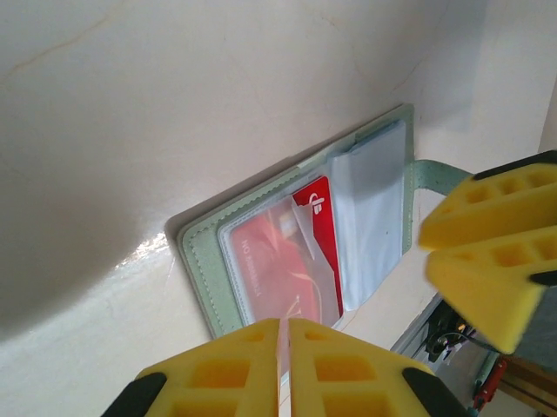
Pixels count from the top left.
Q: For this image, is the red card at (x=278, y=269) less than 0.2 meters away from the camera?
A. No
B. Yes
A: B. Yes
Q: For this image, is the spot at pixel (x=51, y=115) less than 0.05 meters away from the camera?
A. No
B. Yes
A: A. No
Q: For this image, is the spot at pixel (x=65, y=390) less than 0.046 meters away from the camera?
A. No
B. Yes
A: A. No
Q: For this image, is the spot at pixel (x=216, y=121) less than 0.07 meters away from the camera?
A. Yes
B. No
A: B. No
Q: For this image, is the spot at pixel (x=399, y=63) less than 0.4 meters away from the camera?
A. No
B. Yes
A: B. Yes
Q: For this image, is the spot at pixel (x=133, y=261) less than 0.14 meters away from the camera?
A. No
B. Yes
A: B. Yes
